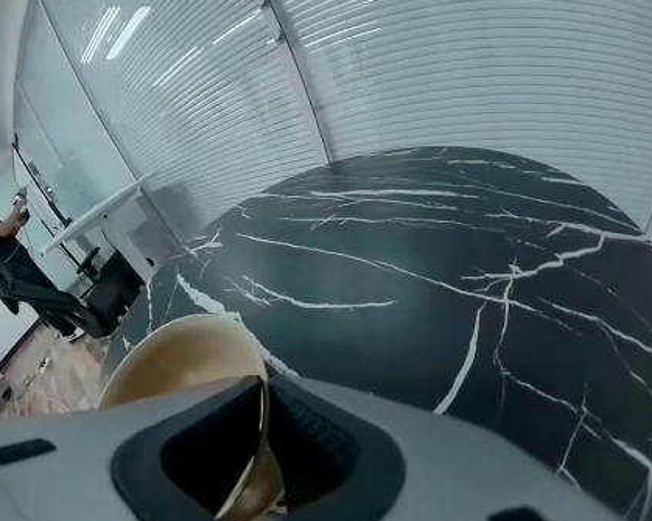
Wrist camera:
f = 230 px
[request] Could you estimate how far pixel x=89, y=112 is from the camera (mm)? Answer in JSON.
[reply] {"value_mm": 742}
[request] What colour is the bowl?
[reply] The bowl is a golden beige.
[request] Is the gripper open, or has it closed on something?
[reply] The gripper looks closed on the rim of a bowl.
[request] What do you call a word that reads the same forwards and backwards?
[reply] A word that reads the same both ways is called a palindrome.
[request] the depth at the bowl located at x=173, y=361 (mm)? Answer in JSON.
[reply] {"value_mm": 121}
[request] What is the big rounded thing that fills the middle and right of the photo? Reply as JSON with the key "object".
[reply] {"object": "table"}
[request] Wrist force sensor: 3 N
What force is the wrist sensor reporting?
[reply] 3 N
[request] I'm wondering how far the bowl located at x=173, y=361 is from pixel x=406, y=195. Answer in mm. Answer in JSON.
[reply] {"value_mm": 381}
